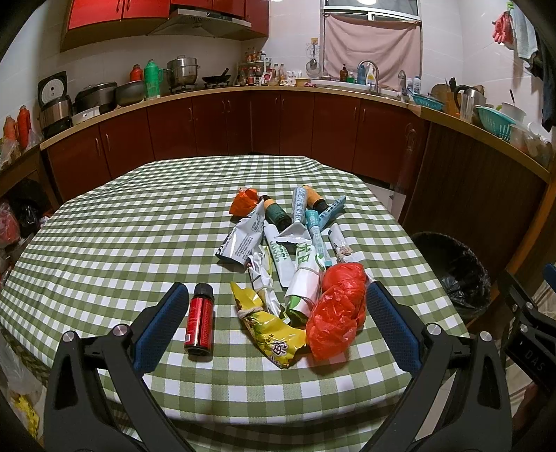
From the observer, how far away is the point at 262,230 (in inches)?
10.99

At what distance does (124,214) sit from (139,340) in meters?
0.375

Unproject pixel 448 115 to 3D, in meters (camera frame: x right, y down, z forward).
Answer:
(0.490, -0.315, 0.413)

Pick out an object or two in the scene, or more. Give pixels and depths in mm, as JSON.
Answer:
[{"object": "red bottle", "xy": [200, 319], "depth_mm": 172}, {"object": "table", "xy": [102, 236], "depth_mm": 286}, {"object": "red plastic bag", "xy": [337, 313], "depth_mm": 157}]

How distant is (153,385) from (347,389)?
16.6cm

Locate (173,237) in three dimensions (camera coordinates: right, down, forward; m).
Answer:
(-0.152, 0.017, 0.291)

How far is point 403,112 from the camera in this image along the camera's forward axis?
1306 millimetres

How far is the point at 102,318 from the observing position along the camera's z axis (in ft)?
0.565

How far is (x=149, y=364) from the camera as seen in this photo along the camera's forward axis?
6.0cm

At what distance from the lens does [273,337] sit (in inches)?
6.53

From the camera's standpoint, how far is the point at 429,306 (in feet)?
0.626

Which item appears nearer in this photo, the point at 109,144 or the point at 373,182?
the point at 109,144

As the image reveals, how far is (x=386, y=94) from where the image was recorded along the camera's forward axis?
165.5 cm

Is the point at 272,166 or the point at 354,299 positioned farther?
the point at 272,166

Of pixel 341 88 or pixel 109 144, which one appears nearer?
pixel 109 144

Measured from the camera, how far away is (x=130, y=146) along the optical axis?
1043mm

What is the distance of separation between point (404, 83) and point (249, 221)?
7.413ft

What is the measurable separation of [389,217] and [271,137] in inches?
74.73
